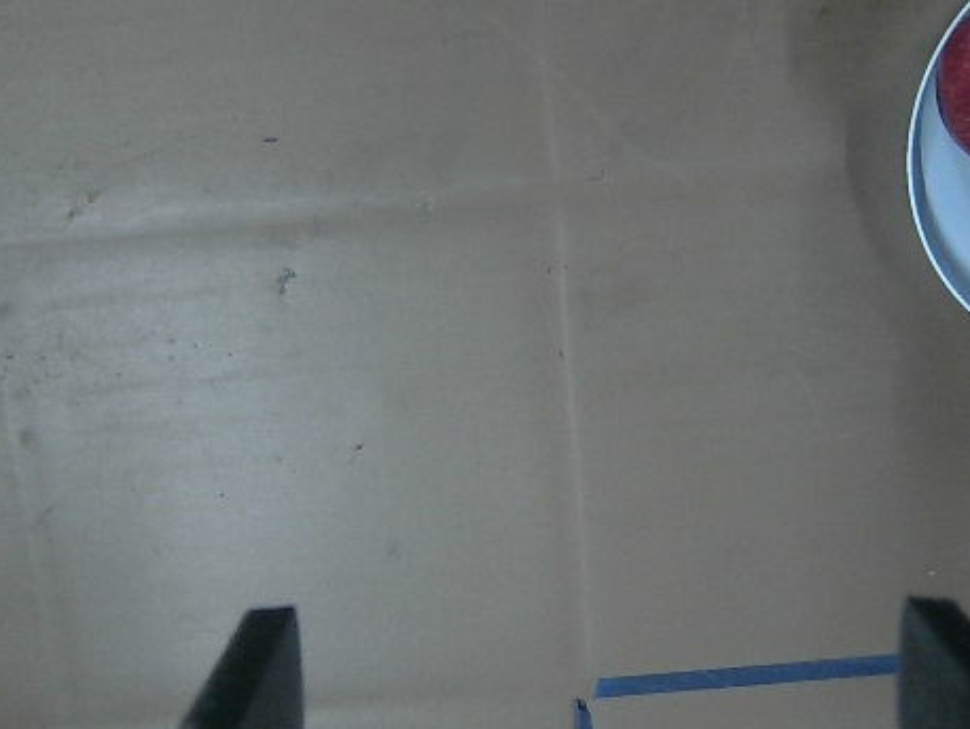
Aiming the tool tip at the plate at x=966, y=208 without moving forward requires 17.6 centimetres right and 5.9 centimetres up.
The approach depth from the fingertips to the plate is about 26.9 centimetres.
